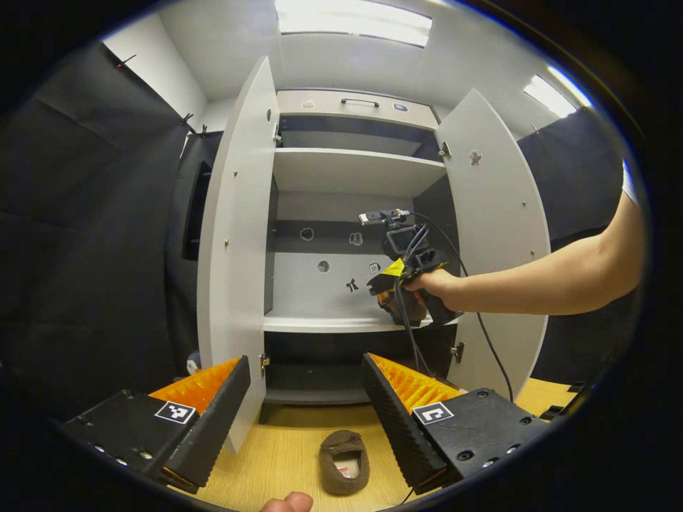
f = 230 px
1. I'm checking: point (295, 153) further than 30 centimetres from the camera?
yes
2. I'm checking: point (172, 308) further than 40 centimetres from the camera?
yes
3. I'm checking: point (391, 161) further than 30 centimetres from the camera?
yes
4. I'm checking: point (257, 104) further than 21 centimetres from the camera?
yes
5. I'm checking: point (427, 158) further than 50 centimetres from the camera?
yes
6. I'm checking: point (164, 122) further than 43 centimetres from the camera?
yes
